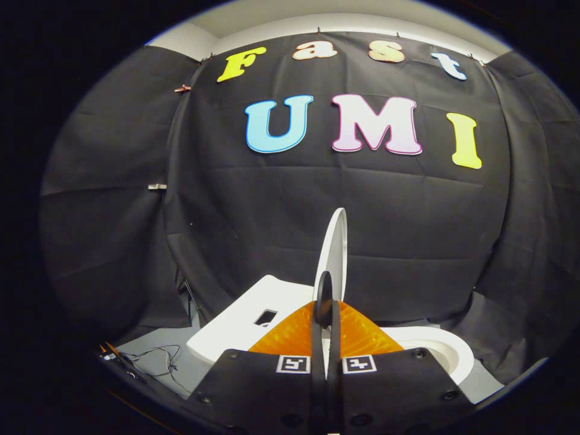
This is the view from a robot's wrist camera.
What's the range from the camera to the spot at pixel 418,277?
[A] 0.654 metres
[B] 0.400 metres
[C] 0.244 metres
A
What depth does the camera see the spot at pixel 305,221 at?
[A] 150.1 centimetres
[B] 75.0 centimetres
B
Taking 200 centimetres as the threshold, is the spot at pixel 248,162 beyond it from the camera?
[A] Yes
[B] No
B
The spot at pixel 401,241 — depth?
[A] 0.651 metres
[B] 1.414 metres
A
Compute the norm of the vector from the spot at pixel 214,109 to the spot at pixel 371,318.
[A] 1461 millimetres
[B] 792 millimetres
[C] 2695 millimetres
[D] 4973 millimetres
A
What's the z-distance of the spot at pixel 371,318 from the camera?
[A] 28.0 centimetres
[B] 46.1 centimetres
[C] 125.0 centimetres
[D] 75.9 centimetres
D
